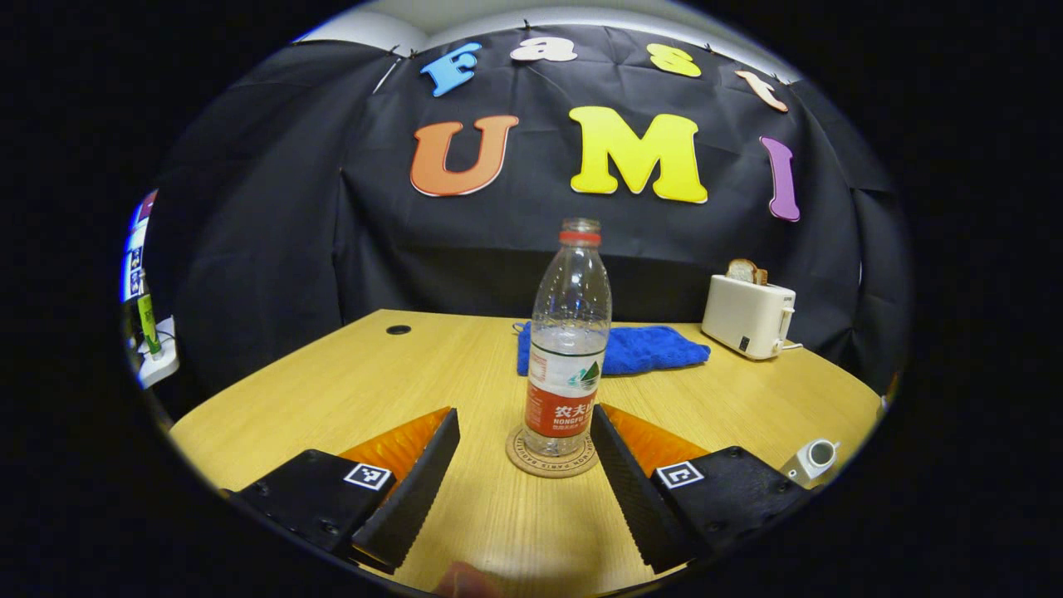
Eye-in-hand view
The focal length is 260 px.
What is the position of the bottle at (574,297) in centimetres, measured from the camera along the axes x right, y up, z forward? (2.8, 0.6, 16.1)
